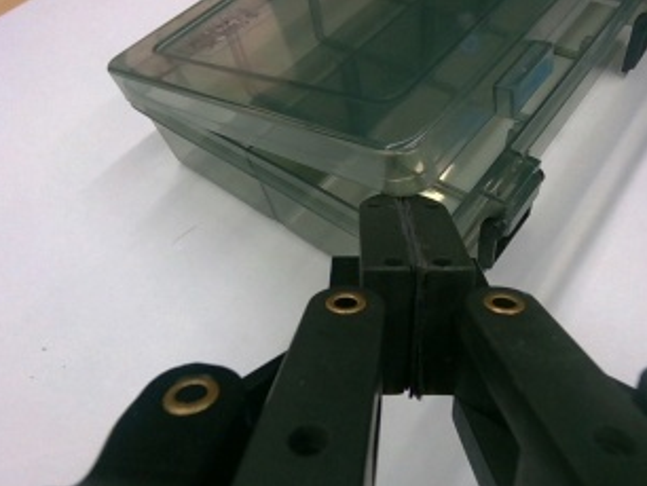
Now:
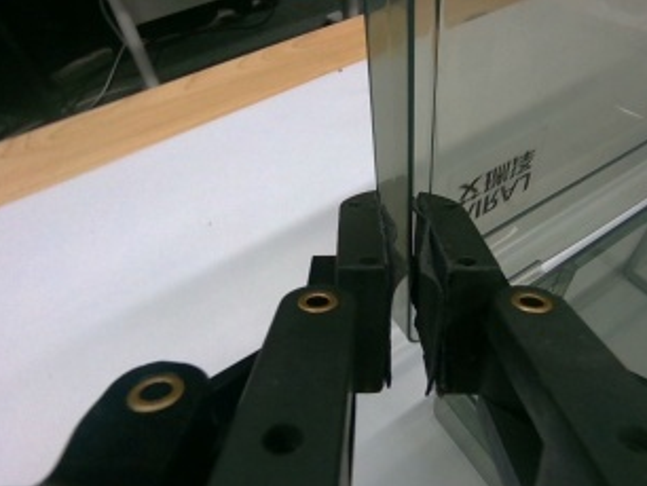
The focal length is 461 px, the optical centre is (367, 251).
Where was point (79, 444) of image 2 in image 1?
on the gripper
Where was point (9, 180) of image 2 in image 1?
out of view
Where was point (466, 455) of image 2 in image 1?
[214, 181]
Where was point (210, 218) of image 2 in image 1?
out of view
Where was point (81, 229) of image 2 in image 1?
out of view
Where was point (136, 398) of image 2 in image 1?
on the gripper
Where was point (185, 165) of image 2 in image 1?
out of view
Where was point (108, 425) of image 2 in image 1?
on the gripper
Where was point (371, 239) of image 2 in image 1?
on the gripper
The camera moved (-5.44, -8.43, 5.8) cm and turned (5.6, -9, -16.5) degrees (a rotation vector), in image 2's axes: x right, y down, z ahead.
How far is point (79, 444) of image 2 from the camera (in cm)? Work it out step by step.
Same point in image 1: it moves with the camera, so can't triangulate
Depth by eye ≈ 5.4 cm
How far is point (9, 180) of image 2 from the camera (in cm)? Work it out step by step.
Same point in image 1: out of view, so can't triangulate
Depth by eye ≈ 26.7 cm
